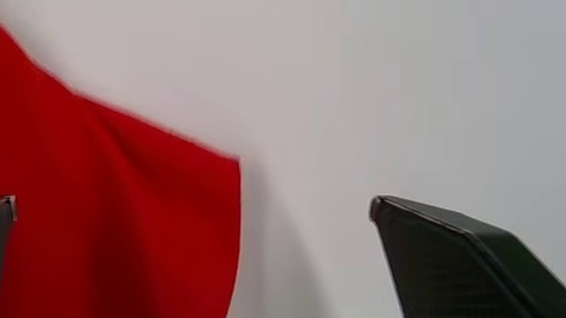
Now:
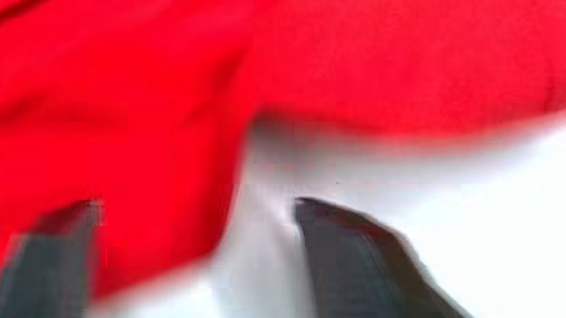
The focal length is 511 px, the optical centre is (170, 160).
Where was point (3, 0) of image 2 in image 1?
out of view
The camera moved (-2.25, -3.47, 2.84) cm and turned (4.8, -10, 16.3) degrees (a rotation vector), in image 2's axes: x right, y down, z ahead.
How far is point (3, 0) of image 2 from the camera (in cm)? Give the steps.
In image 1: out of view, so can't triangulate
Estimated depth ≈ 14.2 cm
